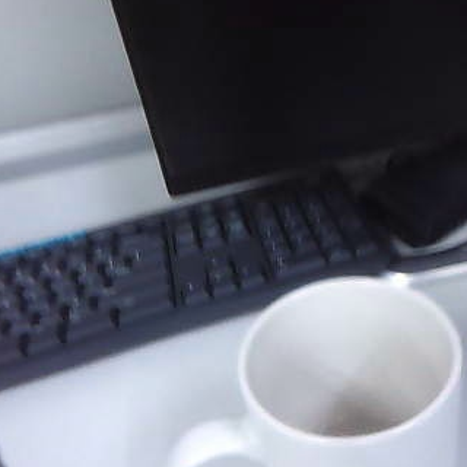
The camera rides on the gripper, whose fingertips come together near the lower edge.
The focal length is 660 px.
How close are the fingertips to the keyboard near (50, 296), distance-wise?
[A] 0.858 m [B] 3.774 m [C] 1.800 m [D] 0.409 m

[D]

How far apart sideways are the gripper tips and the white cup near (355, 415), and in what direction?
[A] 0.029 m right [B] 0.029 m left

[A]

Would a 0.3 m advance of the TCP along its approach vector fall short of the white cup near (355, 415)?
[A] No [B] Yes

[A]

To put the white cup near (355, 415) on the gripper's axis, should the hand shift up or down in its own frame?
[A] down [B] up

[A]

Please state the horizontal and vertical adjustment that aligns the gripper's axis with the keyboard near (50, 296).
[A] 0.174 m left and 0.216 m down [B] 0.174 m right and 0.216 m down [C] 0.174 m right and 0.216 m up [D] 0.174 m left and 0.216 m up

[A]

